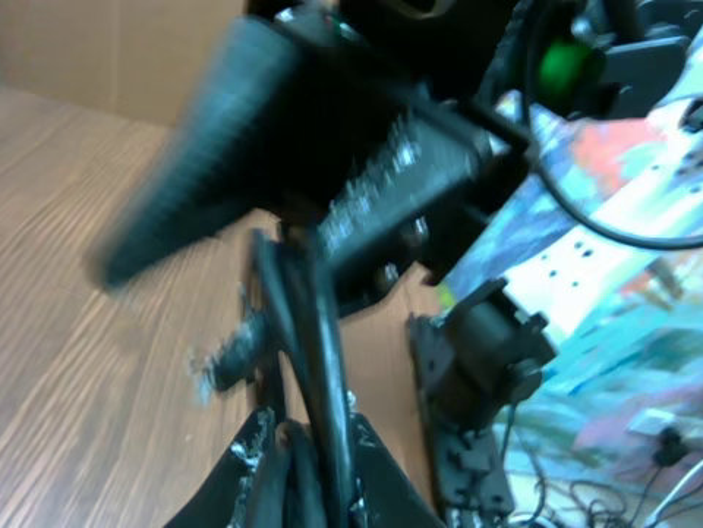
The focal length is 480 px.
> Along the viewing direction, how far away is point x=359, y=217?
11.4 cm
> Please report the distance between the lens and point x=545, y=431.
147.6 cm
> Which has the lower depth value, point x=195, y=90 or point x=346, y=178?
point x=346, y=178
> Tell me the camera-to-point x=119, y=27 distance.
77.0 cm
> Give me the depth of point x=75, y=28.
76.7 cm
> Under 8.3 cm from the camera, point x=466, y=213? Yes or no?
no
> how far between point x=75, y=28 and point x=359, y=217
89.2 cm
